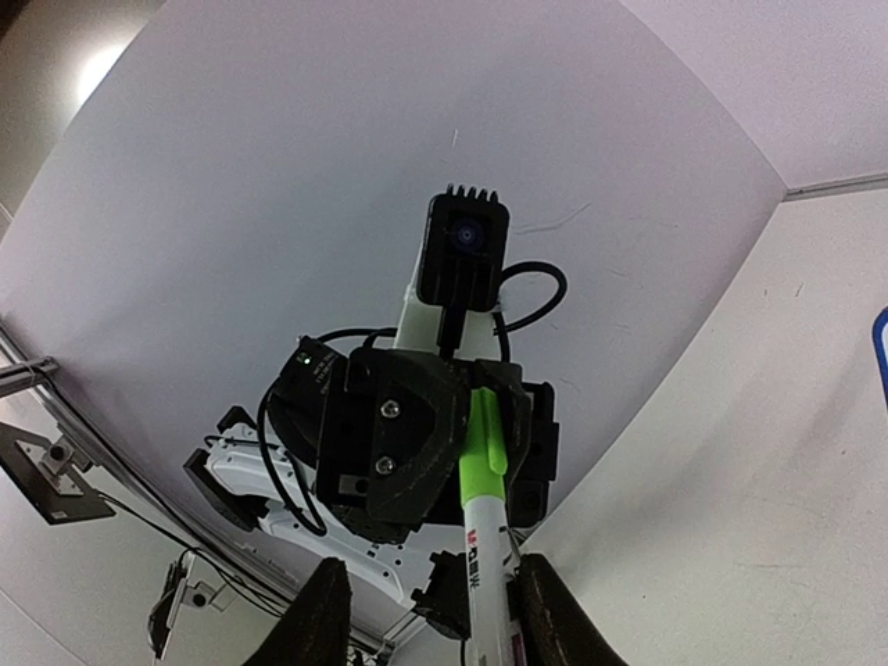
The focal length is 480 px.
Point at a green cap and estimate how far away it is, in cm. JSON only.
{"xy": [482, 461], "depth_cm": 11.7}
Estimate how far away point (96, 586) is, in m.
0.786
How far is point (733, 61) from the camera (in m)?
0.540
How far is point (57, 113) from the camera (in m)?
0.770
